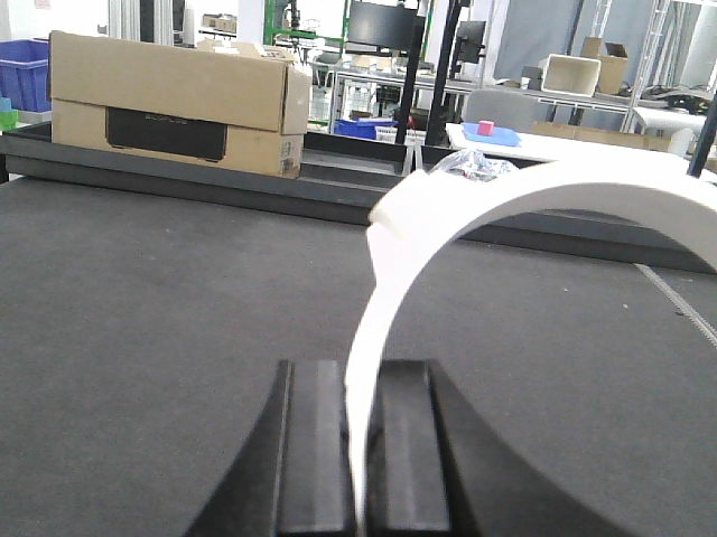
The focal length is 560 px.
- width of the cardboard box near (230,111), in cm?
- ~21.5 centimetres.
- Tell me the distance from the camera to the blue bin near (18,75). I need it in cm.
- ~165.5 centimetres.
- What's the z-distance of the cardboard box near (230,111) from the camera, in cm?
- ~107.8 centimetres.
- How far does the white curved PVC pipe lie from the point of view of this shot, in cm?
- ~12.6 centimetres.
